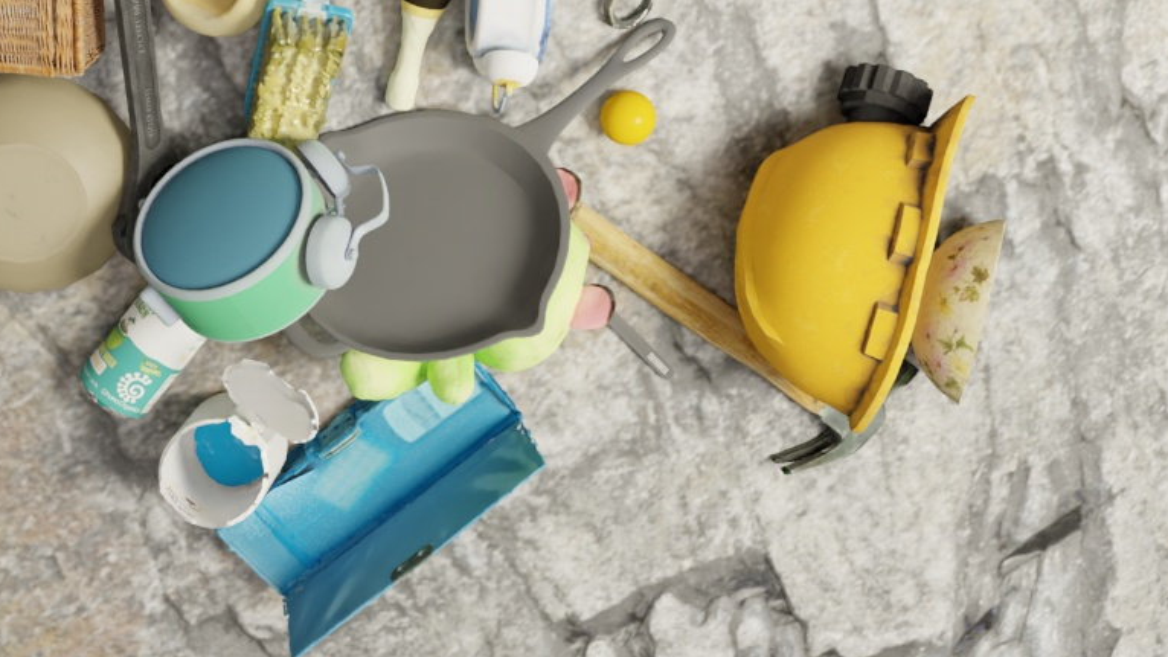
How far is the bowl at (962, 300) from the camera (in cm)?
108.6
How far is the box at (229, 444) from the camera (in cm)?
95.2
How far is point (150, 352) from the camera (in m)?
0.940
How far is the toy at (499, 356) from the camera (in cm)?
98.1
